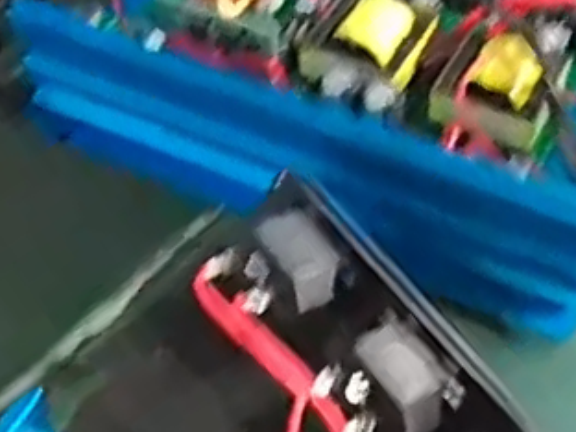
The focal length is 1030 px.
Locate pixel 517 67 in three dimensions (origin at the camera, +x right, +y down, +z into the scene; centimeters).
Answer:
(8.8, -5.7, 39.1)

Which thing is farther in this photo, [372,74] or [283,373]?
[372,74]

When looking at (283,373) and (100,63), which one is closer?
(283,373)

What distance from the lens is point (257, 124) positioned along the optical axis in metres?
0.412

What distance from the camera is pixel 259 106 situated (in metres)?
0.408

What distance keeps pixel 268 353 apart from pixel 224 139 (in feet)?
0.434

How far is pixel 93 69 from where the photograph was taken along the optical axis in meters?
0.437

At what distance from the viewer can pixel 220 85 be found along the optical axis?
1.352 ft

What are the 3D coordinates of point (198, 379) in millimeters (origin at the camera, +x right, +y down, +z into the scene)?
(-32, 59, 379)

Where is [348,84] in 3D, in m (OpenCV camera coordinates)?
(0.024, -0.053, 0.414)

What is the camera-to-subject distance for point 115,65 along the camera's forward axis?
0.430m

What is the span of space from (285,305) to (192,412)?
58mm

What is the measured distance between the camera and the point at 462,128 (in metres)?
0.395

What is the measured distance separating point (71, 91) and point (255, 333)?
0.604 feet

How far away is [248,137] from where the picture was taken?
1.368ft

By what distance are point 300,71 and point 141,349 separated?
13.5 cm

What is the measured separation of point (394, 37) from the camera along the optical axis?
16.58 inches

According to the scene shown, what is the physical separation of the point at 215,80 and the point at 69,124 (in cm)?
9.1

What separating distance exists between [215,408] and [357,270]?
73mm

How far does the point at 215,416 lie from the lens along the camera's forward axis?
1.224 feet
